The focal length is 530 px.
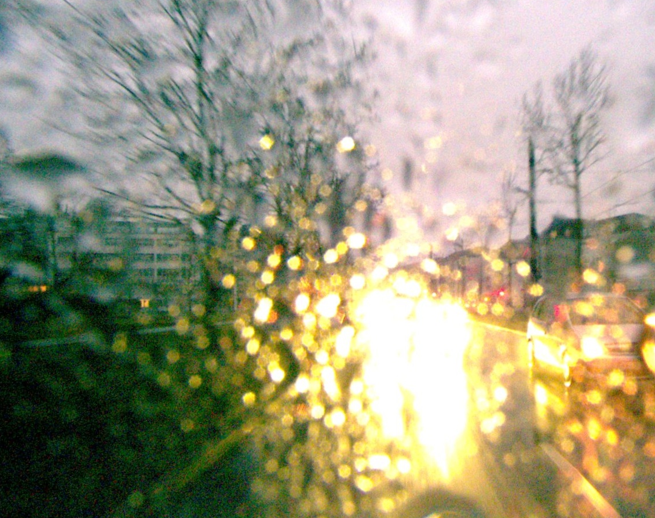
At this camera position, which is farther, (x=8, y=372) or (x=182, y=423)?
(x=8, y=372)

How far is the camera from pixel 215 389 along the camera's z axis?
9.37m

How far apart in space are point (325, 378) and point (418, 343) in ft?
21.7

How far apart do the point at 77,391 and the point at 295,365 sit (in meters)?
4.64

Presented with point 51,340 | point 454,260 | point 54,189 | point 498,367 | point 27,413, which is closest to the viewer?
point 27,413

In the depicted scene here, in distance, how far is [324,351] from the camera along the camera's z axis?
51.6ft

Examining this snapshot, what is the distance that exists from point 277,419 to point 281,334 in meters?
16.5

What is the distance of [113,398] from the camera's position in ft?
28.0

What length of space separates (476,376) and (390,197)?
16534 millimetres

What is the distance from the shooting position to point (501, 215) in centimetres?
2692

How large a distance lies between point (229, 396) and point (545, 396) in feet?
16.9

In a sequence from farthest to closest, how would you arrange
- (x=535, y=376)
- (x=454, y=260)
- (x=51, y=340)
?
(x=454, y=260) > (x=51, y=340) > (x=535, y=376)

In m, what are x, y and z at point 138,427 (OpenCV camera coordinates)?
(-2.22, 2.06, 6.70)

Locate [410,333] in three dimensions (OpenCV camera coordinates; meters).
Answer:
(3.08, 2.65, 18.48)

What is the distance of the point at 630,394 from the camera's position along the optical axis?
7.95 meters

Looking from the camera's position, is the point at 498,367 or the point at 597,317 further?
the point at 498,367

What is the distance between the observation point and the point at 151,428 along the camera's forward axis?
670 cm

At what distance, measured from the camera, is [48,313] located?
41.6m

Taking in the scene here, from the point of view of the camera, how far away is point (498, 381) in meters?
9.67

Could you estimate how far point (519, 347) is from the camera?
11.7m

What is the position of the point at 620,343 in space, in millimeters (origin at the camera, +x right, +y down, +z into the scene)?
(5016, 1414, 8217)

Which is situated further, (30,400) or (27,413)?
(30,400)

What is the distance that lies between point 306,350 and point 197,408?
8.42 meters
